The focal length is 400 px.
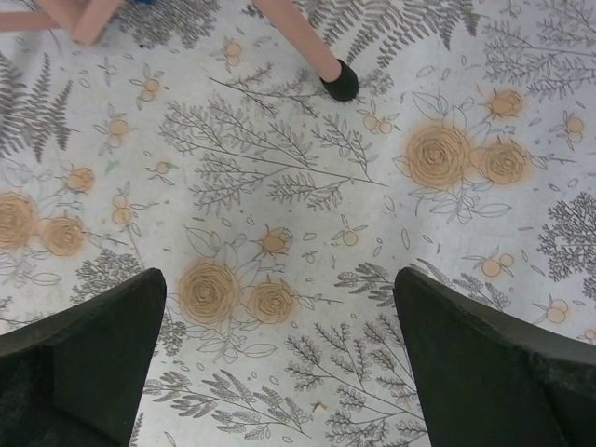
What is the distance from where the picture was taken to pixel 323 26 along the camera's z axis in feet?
0.897

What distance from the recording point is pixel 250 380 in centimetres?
25.1

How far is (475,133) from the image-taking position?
0.866 feet

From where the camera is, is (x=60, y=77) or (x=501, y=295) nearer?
(x=501, y=295)

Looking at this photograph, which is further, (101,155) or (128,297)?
(101,155)

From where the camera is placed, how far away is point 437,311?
0.362 ft

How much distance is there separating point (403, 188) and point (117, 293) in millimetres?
195

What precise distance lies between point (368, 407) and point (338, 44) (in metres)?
0.236

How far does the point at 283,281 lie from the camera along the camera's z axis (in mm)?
257

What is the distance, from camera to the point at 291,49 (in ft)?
0.893

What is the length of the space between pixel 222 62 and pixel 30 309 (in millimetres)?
210

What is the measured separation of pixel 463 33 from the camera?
27.1 centimetres

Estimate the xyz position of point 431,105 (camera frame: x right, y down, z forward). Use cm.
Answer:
(8.7, -7.7, 26.6)

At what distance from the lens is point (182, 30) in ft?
0.904

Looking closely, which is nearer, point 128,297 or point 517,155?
point 128,297

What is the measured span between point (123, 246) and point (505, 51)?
282mm

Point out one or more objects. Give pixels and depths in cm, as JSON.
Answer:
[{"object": "bench cover", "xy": [301, 186], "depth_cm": 26.3}]

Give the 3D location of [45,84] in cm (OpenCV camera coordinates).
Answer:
(-17.8, -9.8, 27.4)
